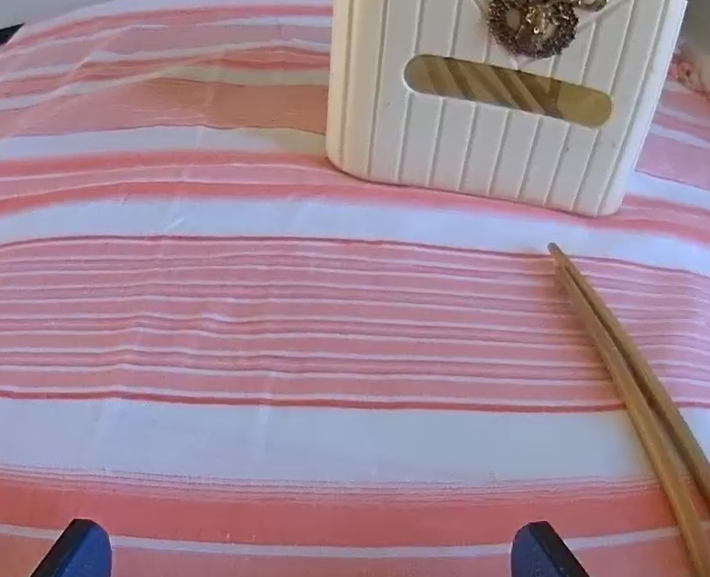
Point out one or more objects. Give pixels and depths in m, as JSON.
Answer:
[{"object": "cream ribbed utensil holder", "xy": [497, 99], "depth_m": 0.226}, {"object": "desk", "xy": [226, 344], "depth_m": 0.168}]

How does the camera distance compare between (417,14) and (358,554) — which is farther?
(417,14)

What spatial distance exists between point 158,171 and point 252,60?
18.7 cm

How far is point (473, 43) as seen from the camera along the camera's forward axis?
21.0 centimetres

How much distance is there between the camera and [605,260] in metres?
0.228

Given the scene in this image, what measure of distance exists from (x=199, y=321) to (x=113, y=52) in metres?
0.375

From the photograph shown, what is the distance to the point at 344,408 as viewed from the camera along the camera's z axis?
0.503 ft

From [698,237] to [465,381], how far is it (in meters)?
0.200

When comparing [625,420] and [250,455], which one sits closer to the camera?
[250,455]

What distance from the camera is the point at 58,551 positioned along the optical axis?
8.3 centimetres

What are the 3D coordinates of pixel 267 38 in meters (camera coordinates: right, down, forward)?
(-0.073, -0.229, 0.448)

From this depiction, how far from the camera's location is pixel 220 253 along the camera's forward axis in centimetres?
20.3

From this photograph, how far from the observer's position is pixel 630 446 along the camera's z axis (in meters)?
0.151

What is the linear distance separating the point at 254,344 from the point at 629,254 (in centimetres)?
18.0

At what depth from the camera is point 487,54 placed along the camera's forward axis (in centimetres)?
21.2

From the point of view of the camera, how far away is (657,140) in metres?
0.371

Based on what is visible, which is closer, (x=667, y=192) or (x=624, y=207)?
(x=624, y=207)

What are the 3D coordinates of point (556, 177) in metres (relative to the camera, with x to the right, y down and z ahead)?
(0.098, -0.056, 0.247)
